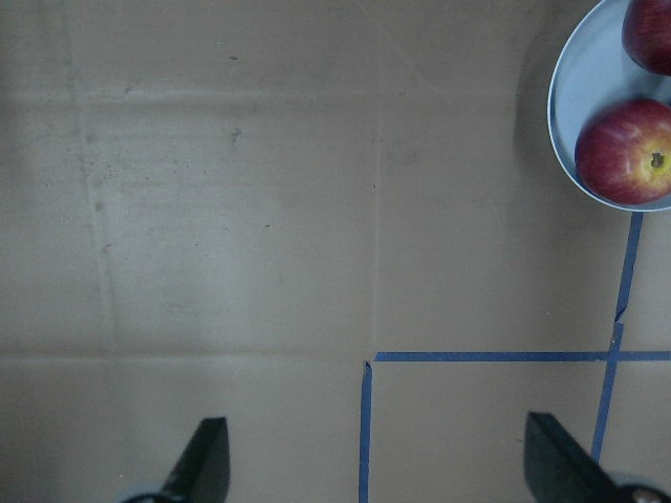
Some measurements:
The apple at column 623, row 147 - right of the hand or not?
yes

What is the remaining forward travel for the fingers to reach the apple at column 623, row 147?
approx. 19.7 cm

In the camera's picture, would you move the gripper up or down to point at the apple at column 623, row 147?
up

